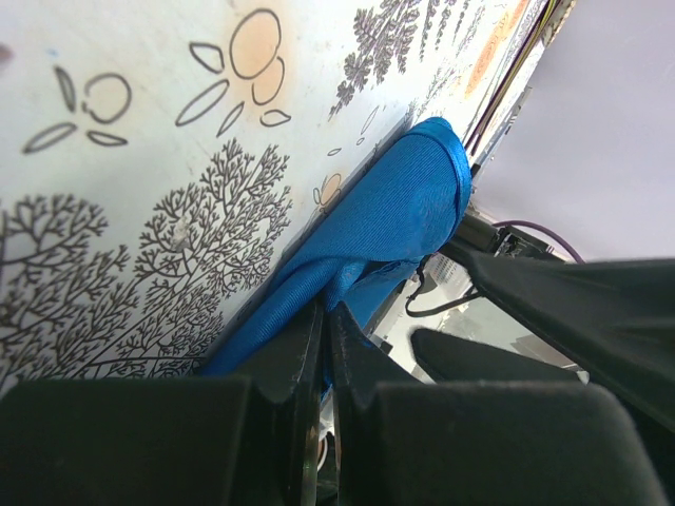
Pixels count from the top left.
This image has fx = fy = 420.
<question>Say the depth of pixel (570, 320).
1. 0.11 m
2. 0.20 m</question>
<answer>1</answer>
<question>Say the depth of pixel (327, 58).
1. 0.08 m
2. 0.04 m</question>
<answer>1</answer>
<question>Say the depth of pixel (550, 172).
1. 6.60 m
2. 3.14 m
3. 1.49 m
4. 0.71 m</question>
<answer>4</answer>
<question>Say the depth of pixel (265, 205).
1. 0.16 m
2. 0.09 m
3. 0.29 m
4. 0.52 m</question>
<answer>2</answer>
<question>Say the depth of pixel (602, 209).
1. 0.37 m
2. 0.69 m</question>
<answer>2</answer>
